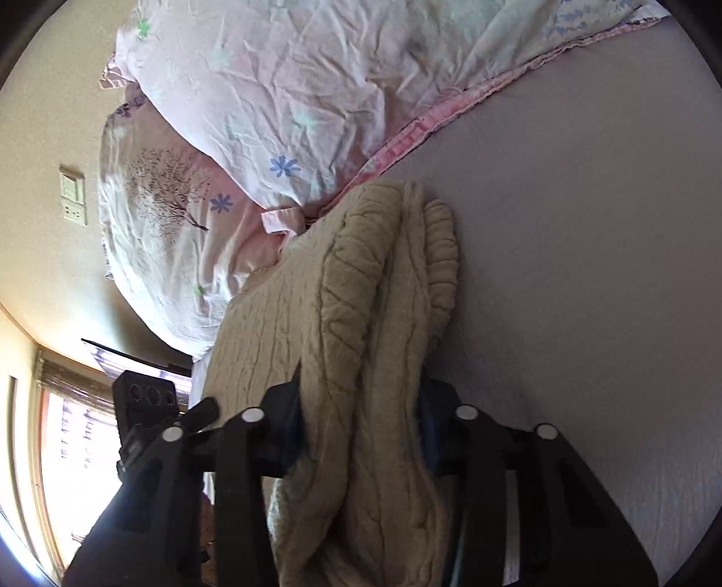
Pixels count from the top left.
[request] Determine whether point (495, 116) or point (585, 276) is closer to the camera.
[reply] point (585, 276)
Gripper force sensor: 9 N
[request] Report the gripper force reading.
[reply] The gripper force sensor reads 9 N.
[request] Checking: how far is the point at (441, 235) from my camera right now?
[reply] about 15.4 centimeters
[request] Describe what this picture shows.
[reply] Black gripper jaws are around a folded beige cable-knit item on a bed with a greyish-purple sheet and floral pillows, with a bright window in the background.
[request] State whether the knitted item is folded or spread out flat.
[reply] folded
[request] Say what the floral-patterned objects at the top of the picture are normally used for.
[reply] resting the head on
